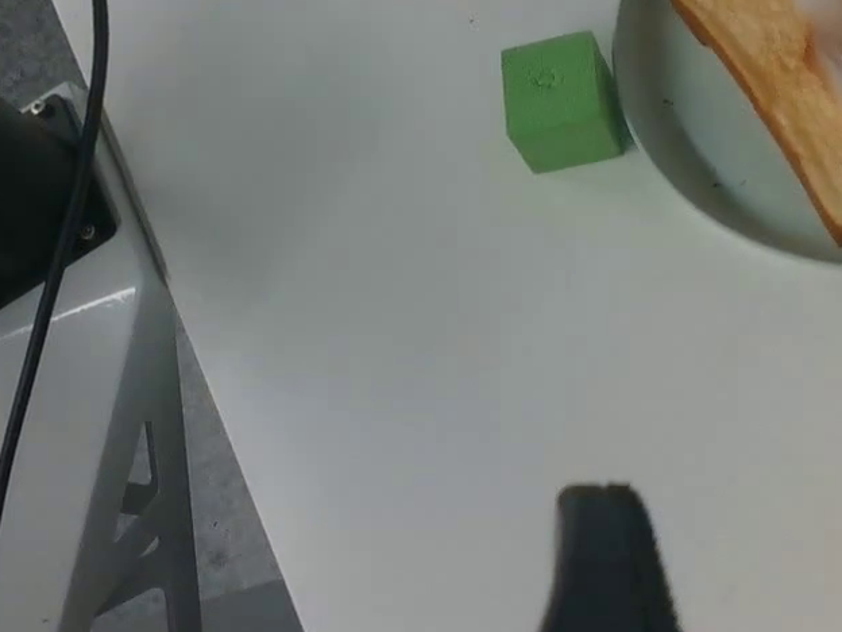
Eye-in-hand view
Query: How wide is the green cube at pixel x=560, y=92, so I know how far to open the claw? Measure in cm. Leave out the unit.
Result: 3.8
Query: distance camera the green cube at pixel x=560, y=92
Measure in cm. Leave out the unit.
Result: 42.6
